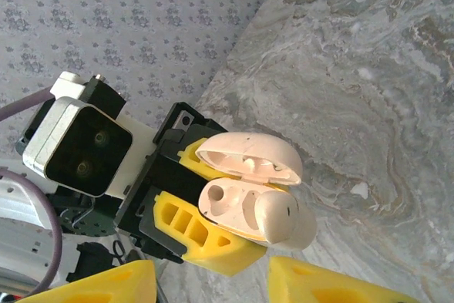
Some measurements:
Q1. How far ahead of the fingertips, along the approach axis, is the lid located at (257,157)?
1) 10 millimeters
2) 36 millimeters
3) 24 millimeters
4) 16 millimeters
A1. 2

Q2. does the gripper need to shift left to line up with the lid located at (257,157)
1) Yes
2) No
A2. 2

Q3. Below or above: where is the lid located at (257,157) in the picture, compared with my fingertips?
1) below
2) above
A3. 2

